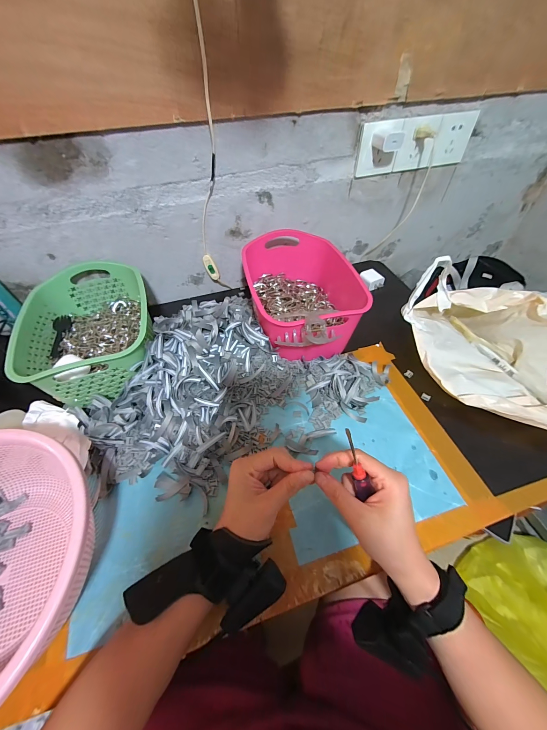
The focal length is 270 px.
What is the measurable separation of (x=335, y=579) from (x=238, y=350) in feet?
1.147

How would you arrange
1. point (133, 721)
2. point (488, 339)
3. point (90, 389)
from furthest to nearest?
1. point (488, 339)
2. point (90, 389)
3. point (133, 721)

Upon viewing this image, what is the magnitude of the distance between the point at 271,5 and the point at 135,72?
0.198 m

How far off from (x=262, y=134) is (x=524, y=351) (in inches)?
23.27

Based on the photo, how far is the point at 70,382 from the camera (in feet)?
1.312

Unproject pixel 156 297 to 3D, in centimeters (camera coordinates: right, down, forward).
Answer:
(-27.9, -16.0, 65.0)

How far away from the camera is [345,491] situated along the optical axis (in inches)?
10.41

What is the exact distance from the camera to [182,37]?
352 mm

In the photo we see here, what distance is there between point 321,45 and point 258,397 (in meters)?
0.533

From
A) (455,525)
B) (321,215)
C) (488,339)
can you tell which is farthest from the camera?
(321,215)

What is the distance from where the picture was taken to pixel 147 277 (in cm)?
60.7

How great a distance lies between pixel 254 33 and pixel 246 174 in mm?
169

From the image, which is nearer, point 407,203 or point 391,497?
point 391,497

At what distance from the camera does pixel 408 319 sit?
0.483 metres

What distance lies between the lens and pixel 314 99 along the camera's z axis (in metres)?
0.443

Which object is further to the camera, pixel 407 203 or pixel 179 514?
pixel 407 203

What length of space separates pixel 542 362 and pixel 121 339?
2.426 ft

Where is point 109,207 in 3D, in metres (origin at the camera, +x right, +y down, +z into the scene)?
(-0.289, -0.278, 0.482)

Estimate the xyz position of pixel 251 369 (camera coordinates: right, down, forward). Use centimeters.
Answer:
(-3.8, 0.9, 47.9)

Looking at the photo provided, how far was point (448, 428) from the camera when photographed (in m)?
0.450

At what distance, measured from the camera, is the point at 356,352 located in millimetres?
542

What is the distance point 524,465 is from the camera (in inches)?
16.33

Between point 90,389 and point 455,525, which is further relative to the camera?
point 90,389
